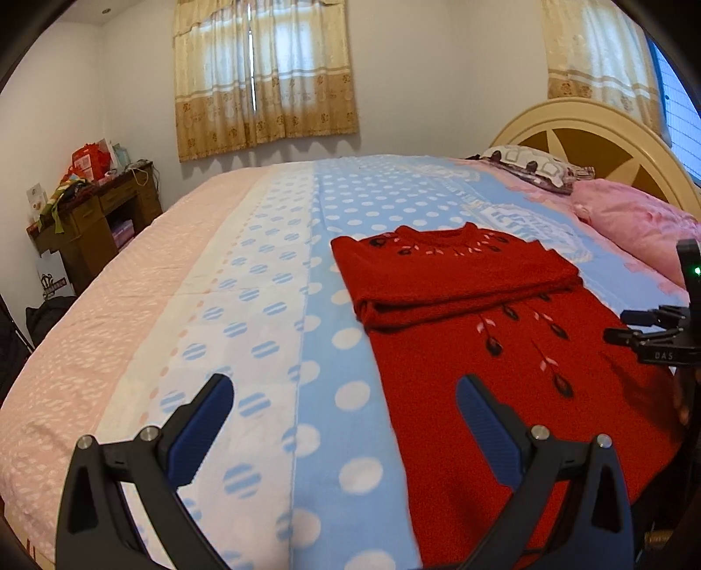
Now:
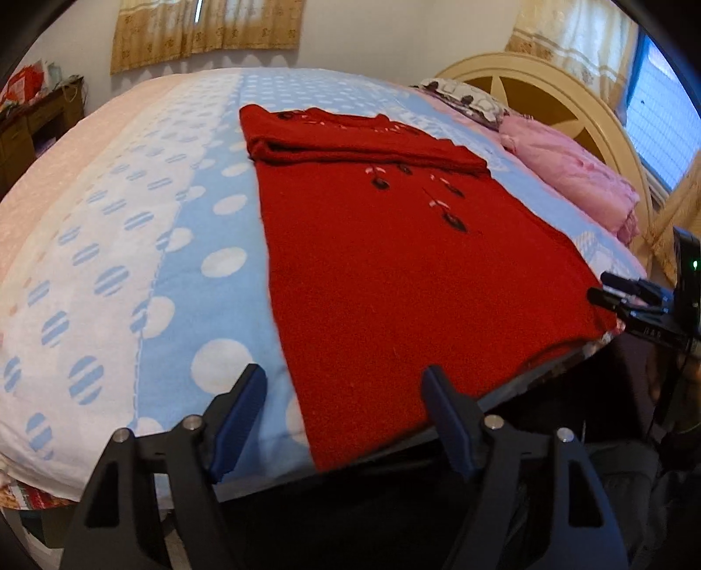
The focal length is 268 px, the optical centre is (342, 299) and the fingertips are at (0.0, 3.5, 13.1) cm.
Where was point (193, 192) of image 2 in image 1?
[307, 370]
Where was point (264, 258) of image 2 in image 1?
[402, 477]
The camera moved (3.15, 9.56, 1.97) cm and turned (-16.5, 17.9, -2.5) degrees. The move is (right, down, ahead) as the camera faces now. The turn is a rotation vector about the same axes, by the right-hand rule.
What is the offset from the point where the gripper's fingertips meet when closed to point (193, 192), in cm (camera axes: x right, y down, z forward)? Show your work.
Same point in image 1: (307, 370)
Lens distortion: too large to triangulate
Estimated depth ≈ 21.1 cm
Right of the camera ≈ -14.0 cm
Down from the camera ≈ -10.1 cm
Offset = (right, down, depth) − fingertips = (-14.0, -10.1, 21.1) − (0.0, 3.5, 13.1) = (-14.0, -13.6, 8.0) cm
If I closed now, would that point be between the fingertips? no
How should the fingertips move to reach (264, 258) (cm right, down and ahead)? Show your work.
Same point in image 1: (402, 477)
Lens distortion: too large to triangulate
Estimated depth ≈ 16.8 cm
Right of the camera ≈ -5.0 cm
Down from the camera ≈ -2.7 cm
Offset = (right, down, depth) − fingertips = (-5.0, -2.7, 16.8) − (0.0, 3.5, 13.1) = (-5.0, -6.2, 3.7) cm
If I closed now, would that point be between the fingertips? no
